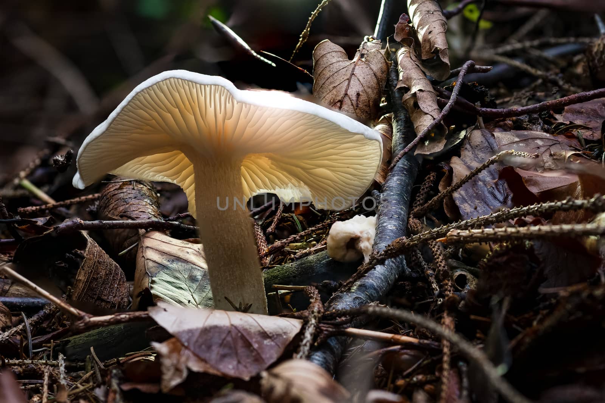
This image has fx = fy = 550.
How wide must the gripper open to fit around the mushroom at (230, 162), in cm? Reply in plain English.
To grasp the mushroom at (230, 162), the gripper must open about 7.8 centimeters.
gripper aperture needed for the mushroom stem at (227, 235), in cm? Reply in plain English.
The span of the mushroom stem at (227, 235) from edge to edge is 1.4 centimeters.
i wonder if the small white fungus lump is wider than 3 centimeters
No
How wide is the wet fallen branch from the gripper's point of view, in cm? Reply in plain English.
Edge to edge, the wet fallen branch spans 0.8 centimeters.
